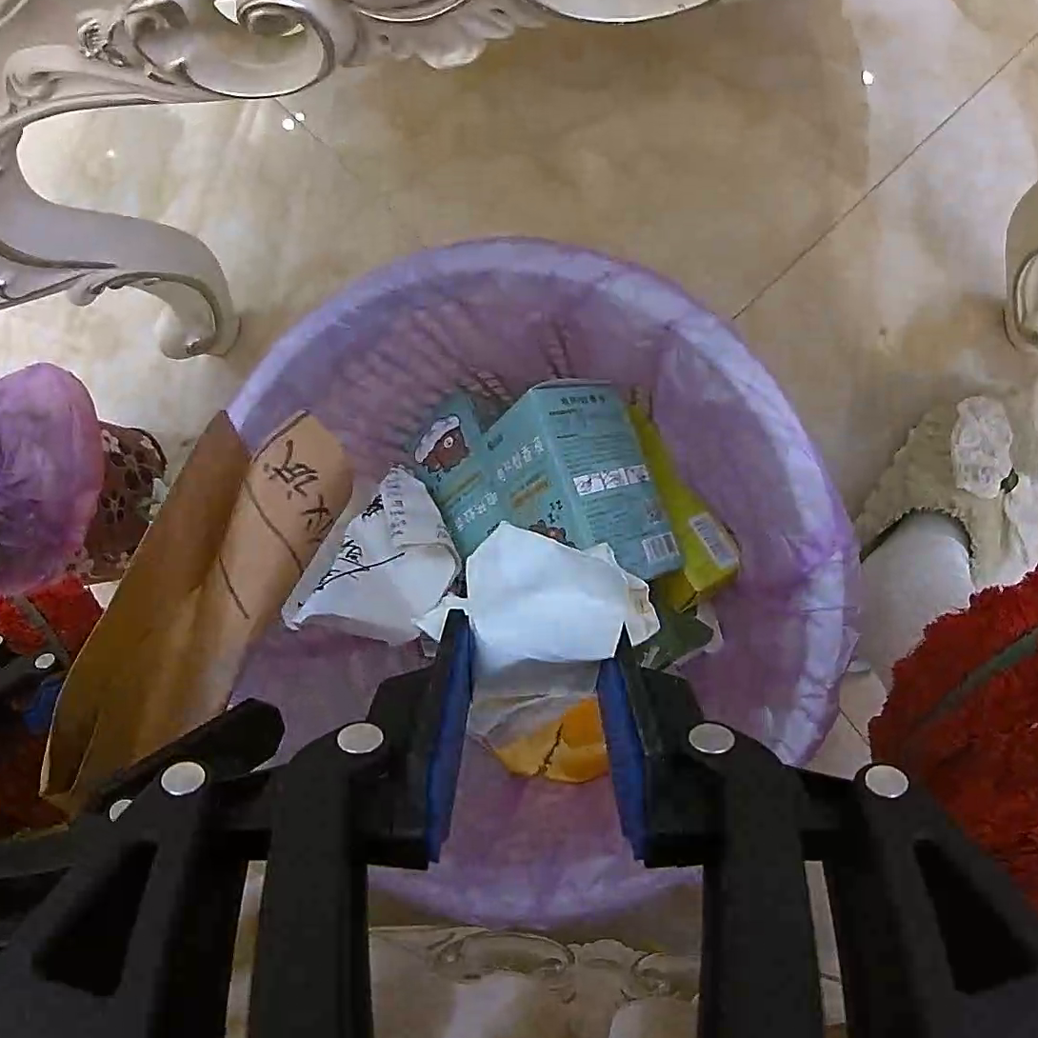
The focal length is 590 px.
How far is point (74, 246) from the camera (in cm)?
28.6
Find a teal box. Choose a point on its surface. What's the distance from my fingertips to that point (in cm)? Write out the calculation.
Where the fingertips would meet: at (543, 641), depth ~ 12.9 cm
Teal box: at (568, 470), depth ~ 21.4 cm
Ahead = object depth - fingertip depth = 21.4 - 12.9 = 8.5 cm
Right of the fingertips ~ 1.0 cm
Down from the fingertips ~ -4.0 cm
Total distance = sqrt(ahead**2 + right**2 + down**2) = sqrt(8.5**2 + 1.0**2 + (-4.0)**2) = 9.4 cm
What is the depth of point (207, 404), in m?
0.51
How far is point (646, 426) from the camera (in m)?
0.24
